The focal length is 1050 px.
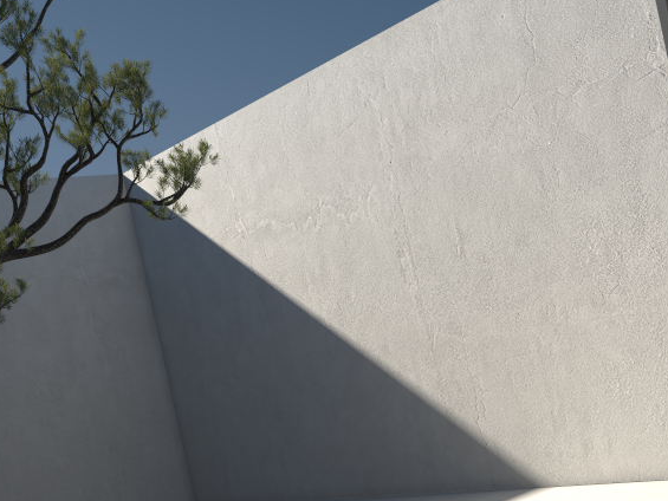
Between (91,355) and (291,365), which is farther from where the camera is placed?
(91,355)

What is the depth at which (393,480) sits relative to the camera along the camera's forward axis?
21.7 ft

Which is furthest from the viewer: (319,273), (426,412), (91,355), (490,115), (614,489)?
(91,355)

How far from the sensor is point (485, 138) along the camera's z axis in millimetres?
5914

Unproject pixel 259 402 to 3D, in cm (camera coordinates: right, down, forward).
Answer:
(-53, 109, 748)

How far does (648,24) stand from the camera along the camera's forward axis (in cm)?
521

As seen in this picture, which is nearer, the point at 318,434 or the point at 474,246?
the point at 474,246

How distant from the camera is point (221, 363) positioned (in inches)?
305

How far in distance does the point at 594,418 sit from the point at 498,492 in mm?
761

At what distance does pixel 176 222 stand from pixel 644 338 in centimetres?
387

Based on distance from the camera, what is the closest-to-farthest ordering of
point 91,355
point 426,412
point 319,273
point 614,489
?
point 614,489 → point 426,412 → point 319,273 → point 91,355

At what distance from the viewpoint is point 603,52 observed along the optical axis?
5386mm

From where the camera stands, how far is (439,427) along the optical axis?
6.30m

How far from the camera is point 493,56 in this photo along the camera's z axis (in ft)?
19.1

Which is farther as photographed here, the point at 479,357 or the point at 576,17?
the point at 479,357

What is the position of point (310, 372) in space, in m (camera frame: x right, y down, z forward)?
(-0.16, 0.83, 7.07)

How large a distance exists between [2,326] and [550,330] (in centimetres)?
394

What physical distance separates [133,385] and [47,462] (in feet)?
3.16

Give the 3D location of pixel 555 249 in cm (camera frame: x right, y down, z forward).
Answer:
(115, 1, 565)

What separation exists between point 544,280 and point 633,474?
1111mm

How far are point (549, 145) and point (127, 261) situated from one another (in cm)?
385

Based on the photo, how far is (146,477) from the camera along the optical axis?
792 cm

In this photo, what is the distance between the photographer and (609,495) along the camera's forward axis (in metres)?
5.16
